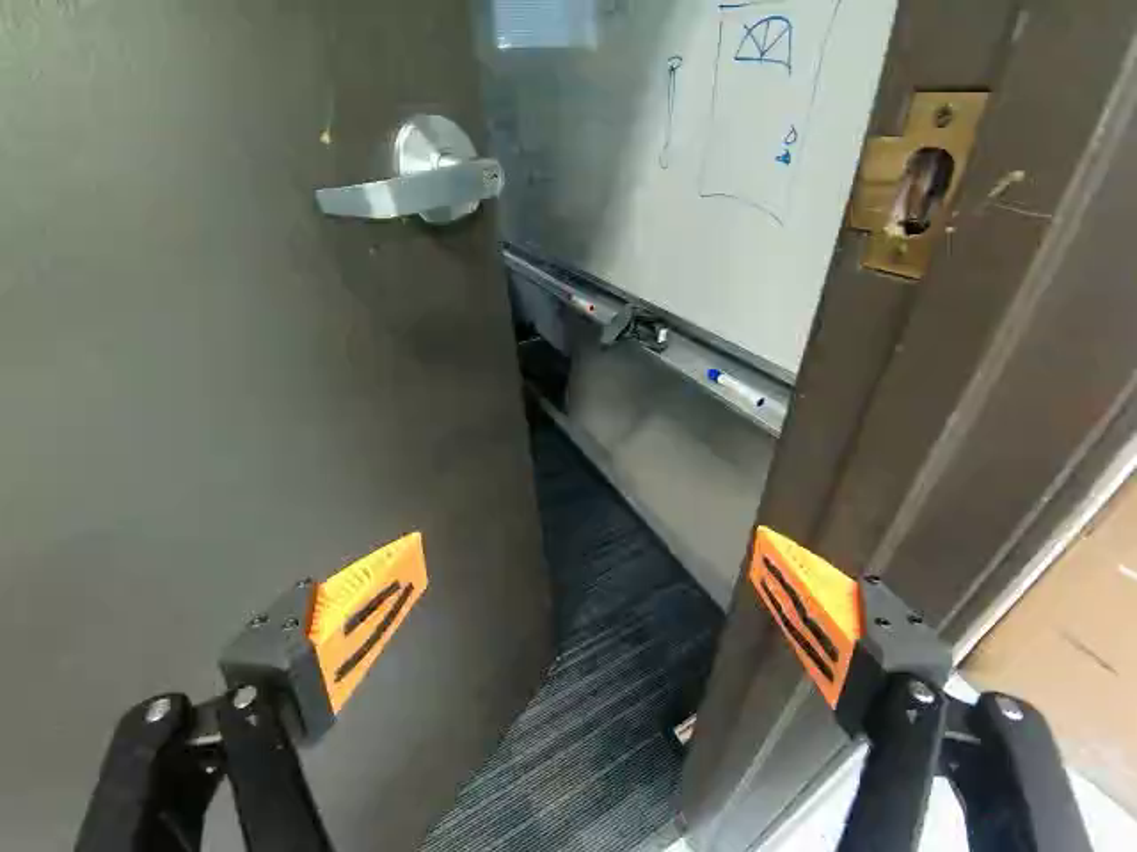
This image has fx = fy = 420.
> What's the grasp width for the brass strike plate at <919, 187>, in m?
0.044 metres
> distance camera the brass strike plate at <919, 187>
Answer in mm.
180 millimetres
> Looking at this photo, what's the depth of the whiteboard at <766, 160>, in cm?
55.8 centimetres
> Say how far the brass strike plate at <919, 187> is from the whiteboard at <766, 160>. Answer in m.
0.471 metres
